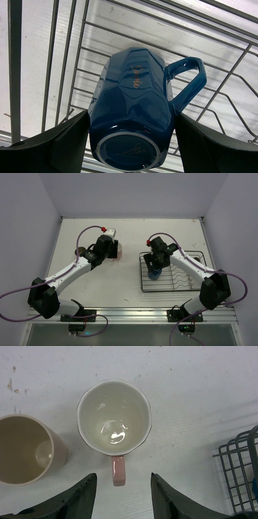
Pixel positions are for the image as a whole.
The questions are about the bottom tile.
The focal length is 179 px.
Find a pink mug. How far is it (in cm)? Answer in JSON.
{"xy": [114, 418], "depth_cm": 29.3}
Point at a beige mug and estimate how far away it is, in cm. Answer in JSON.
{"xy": [17, 448], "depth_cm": 24.5}
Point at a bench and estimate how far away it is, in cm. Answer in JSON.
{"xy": [202, 381], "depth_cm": 32.2}
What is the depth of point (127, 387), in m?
0.197
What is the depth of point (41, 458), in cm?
28.9
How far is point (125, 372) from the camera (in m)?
0.309
